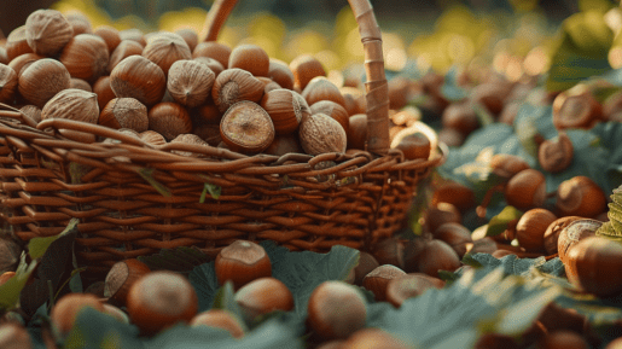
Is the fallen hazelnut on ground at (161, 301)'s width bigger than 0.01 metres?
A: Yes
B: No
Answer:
A: Yes
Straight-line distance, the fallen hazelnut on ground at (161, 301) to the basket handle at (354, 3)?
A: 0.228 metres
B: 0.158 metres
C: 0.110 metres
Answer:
B: 0.158 metres
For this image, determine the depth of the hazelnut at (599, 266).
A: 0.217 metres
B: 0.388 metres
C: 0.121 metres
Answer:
A: 0.217 metres
